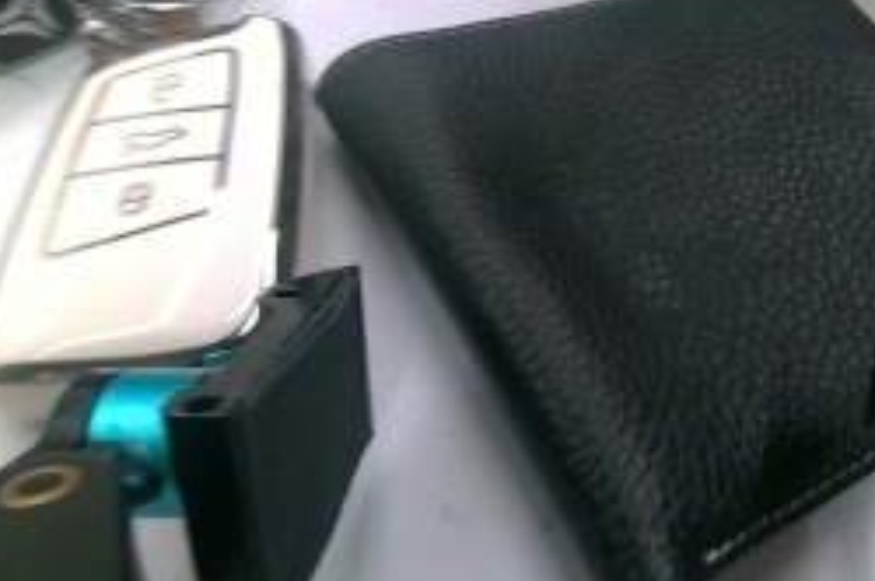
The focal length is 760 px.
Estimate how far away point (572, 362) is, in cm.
9.9
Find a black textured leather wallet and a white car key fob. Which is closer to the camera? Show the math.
Black textured leather wallet: at (670, 159), depth ~ 12.0 cm
White car key fob: at (148, 250), depth ~ 10.0 cm
Depths: 10.0 < 12.0
Answer: white car key fob
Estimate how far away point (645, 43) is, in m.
0.134
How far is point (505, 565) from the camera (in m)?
0.103
